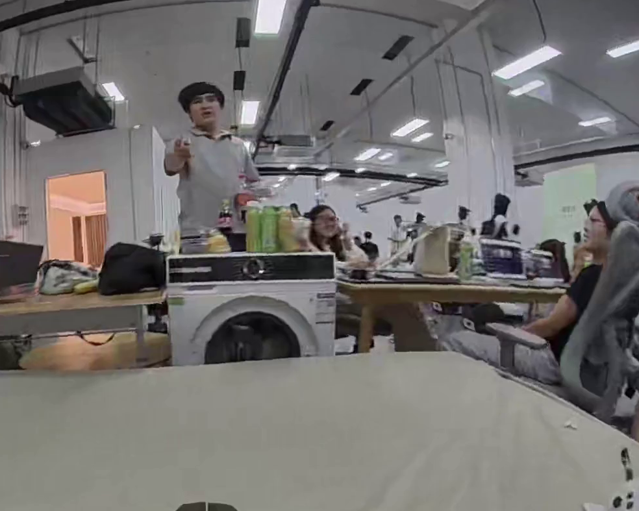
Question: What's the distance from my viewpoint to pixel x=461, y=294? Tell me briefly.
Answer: The camera is 4.6 feet from pixel x=461, y=294.

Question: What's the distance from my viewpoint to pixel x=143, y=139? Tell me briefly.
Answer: The camera is 18.5 feet from pixel x=143, y=139.

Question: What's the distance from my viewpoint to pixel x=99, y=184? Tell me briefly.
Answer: The camera is 18.4 feet from pixel x=99, y=184.

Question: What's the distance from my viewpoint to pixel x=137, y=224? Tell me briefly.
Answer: The camera is 18.4 feet from pixel x=137, y=224.

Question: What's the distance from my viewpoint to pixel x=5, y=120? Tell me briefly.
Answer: The camera is 14.2 feet from pixel x=5, y=120.

